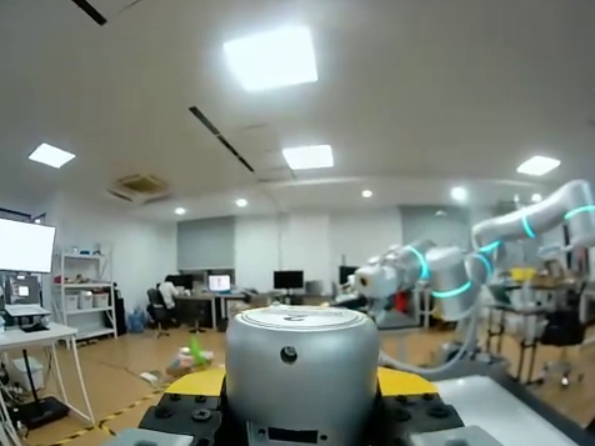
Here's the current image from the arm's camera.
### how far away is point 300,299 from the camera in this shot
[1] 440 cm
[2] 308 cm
1

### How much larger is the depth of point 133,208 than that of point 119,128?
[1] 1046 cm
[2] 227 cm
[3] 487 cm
2

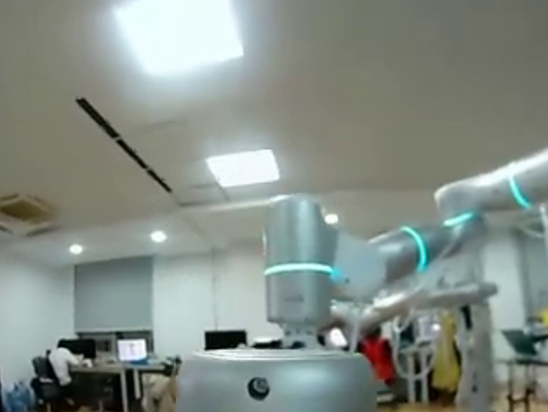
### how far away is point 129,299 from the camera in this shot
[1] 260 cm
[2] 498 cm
2

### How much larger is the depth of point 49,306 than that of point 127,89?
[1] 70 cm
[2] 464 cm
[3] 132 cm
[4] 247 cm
4

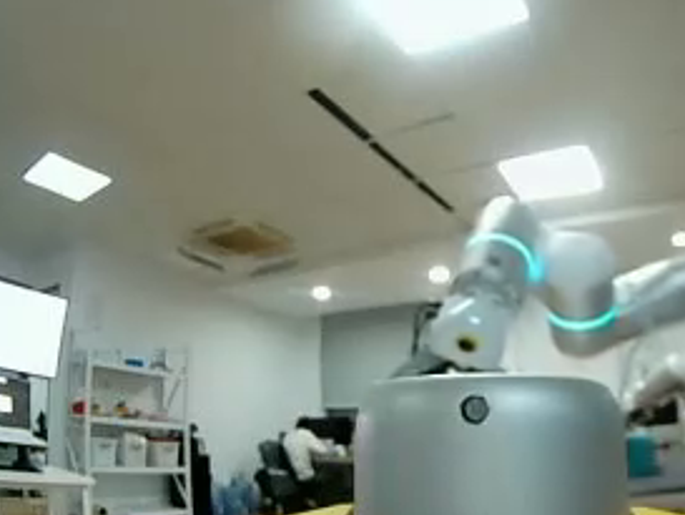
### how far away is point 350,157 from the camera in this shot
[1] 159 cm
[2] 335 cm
2

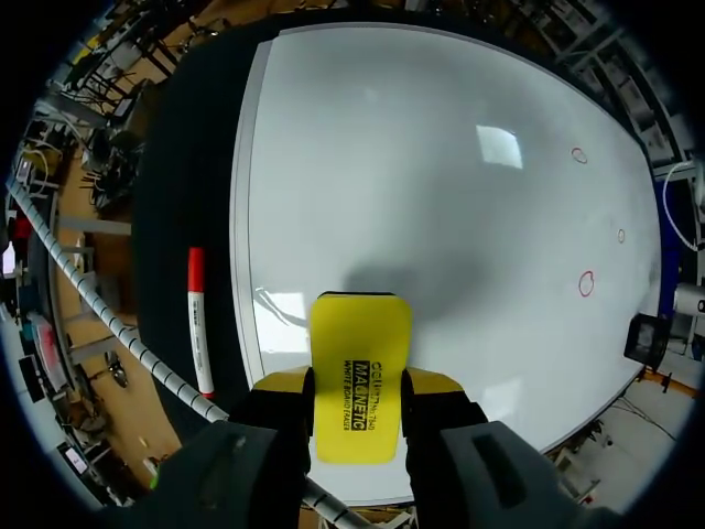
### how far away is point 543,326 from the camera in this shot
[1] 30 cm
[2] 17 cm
2

